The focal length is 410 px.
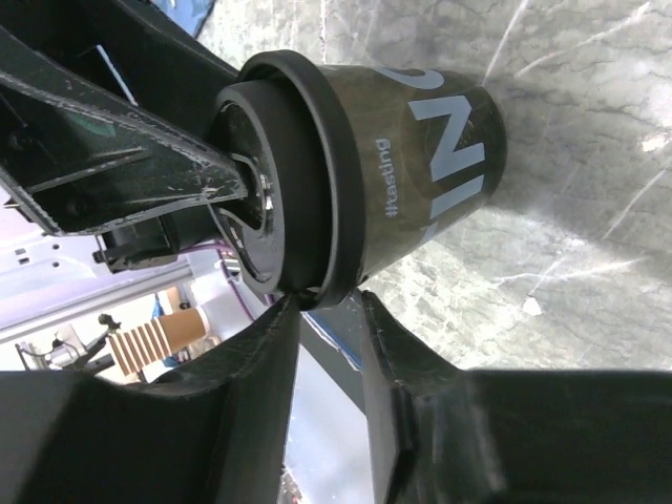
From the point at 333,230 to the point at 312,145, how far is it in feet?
0.082

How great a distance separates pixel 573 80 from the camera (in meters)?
0.146

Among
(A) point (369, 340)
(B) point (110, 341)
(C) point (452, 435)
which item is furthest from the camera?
(B) point (110, 341)

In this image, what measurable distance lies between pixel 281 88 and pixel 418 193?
54 mm

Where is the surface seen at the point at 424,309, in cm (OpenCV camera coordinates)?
(5.1, 3.7, 25.9)

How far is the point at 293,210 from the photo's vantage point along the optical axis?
118mm

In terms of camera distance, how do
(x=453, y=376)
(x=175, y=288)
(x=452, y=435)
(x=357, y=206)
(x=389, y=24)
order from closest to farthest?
(x=452, y=435)
(x=453, y=376)
(x=357, y=206)
(x=389, y=24)
(x=175, y=288)

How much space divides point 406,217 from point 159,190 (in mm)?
94

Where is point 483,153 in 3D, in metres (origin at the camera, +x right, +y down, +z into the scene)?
(0.055, -0.038, 0.162)

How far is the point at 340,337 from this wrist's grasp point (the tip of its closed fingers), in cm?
22.5

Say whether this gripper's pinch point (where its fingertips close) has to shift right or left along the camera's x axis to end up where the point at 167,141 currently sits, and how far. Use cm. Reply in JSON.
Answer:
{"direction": "left", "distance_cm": 5.5}

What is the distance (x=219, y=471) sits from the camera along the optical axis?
2.53 inches

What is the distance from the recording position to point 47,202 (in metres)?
0.156

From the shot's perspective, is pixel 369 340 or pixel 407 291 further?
pixel 407 291

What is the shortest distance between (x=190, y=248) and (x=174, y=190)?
389mm

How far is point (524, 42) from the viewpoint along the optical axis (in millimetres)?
156

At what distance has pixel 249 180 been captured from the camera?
5.84 inches

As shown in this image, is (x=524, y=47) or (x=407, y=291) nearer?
(x=524, y=47)

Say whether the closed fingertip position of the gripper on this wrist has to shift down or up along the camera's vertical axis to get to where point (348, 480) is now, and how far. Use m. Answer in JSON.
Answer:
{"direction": "down", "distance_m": 0.247}

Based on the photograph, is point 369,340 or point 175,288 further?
point 175,288

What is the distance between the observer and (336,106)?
117mm

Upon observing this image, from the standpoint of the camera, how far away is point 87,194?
166mm

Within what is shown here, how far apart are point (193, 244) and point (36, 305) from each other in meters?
0.412

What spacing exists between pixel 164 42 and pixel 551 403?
191 millimetres

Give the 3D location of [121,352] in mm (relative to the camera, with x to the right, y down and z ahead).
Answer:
(-436, 200, 801)

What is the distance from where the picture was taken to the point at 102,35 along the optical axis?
0.571ft

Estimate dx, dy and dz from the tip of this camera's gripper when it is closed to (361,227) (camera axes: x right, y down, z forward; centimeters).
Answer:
(1.0, -2.5, -2.7)
